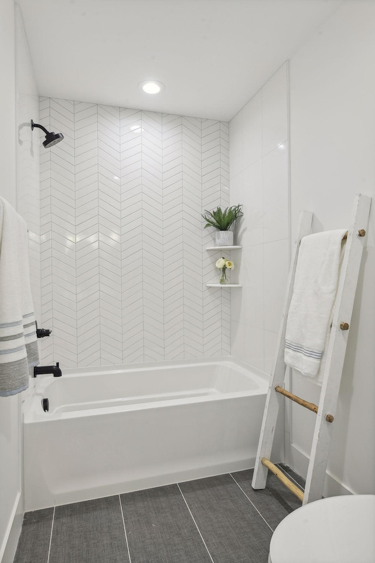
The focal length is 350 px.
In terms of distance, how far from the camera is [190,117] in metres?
2.97

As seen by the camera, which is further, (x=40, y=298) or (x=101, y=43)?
(x=40, y=298)

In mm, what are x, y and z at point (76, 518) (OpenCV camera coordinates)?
(-560, 1191, 1745)

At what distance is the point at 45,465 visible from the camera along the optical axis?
183 centimetres

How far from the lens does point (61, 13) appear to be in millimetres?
1791

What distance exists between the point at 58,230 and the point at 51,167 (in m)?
0.48

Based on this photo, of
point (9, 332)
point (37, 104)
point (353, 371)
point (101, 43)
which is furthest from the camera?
point (37, 104)

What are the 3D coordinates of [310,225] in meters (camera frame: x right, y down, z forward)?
(0.70, -0.32, 1.98)

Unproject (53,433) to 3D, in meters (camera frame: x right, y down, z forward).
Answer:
(-0.72, 0.81, 1.84)

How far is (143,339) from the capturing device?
2.85m

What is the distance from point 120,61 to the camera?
218cm

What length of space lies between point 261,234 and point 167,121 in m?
1.28

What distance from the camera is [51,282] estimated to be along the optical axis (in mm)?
2633

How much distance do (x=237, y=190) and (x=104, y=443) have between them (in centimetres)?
214

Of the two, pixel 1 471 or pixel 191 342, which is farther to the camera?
pixel 191 342

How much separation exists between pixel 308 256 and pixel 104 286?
1.59m

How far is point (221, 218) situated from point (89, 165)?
1.12 metres

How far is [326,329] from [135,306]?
62.8 inches

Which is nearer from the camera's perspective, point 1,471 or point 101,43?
point 1,471

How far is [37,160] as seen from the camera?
8.09ft

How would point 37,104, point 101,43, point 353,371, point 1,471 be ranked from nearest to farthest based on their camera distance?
point 1,471
point 353,371
point 101,43
point 37,104

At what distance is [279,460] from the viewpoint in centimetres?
226

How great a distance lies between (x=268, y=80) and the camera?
7.95 feet
